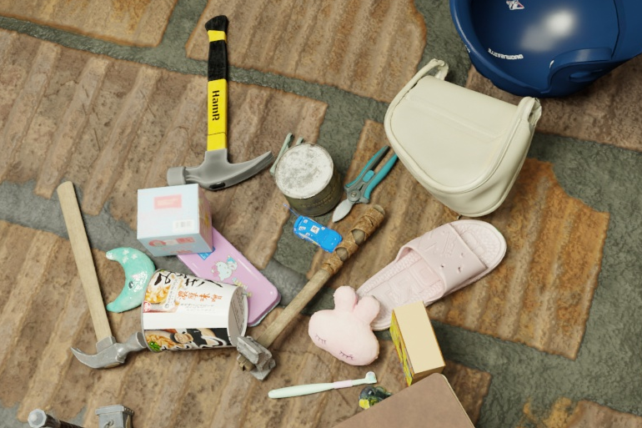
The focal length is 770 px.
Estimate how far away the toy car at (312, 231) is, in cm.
114.5
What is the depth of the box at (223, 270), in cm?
116.9
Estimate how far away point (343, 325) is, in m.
1.058
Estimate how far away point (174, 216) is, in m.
1.093
